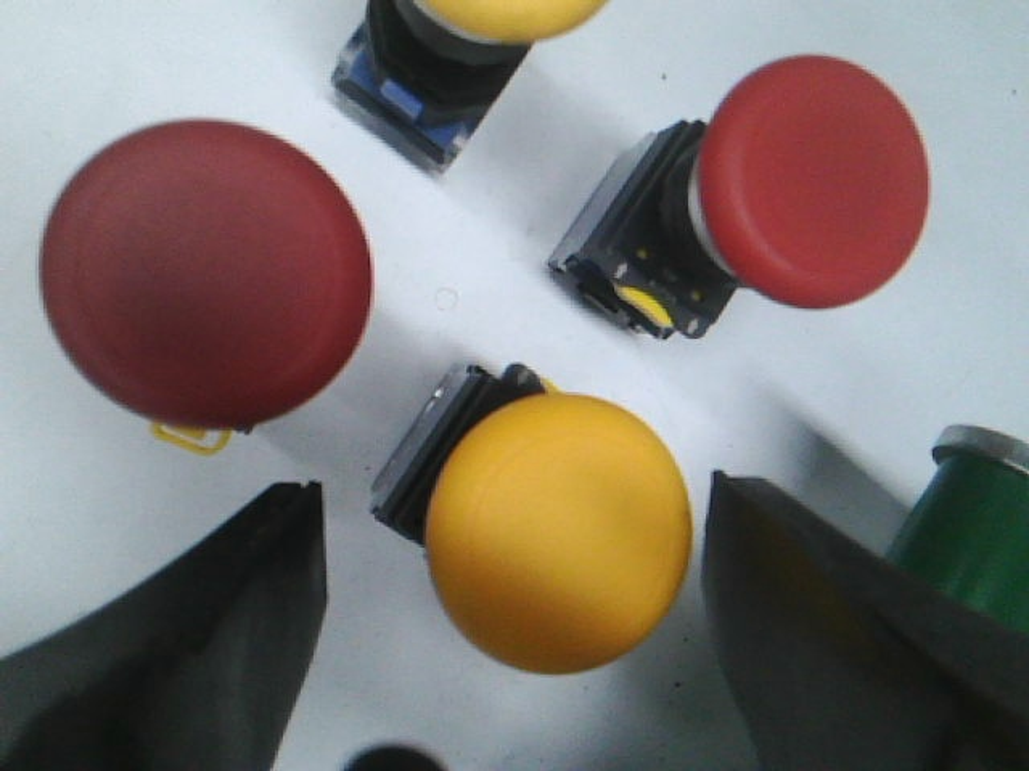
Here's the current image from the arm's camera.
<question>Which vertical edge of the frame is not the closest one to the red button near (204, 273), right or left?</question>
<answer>right</answer>
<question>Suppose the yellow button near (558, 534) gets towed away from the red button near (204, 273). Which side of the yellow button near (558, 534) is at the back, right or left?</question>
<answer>left</answer>
